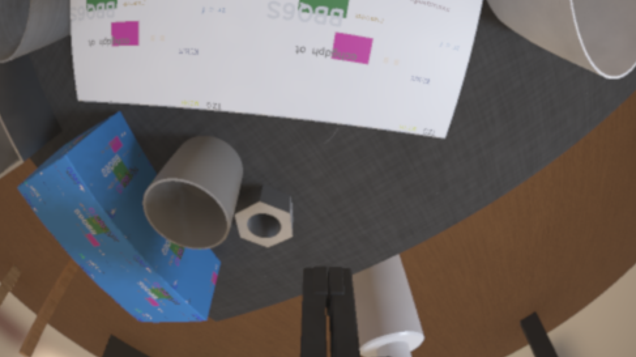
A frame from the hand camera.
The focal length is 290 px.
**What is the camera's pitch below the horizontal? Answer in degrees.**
about 56 deg

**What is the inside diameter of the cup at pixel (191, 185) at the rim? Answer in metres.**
about 0.050 m

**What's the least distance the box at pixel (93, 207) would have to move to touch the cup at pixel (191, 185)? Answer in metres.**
about 0.017 m

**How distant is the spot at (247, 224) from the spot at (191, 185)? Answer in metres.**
about 0.050 m

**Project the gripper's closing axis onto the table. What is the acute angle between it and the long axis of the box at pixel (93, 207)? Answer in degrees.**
about 70 deg

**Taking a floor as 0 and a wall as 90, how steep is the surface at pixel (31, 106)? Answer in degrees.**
about 90 deg

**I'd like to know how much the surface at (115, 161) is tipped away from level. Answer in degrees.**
about 90 deg

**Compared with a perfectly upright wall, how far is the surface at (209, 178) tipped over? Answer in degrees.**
about 1 deg

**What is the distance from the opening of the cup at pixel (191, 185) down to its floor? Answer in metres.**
about 0.047 m

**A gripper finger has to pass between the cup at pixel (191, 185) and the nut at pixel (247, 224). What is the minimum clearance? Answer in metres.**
about 0.007 m

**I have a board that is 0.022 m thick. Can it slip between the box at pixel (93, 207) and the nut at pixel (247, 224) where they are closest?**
yes

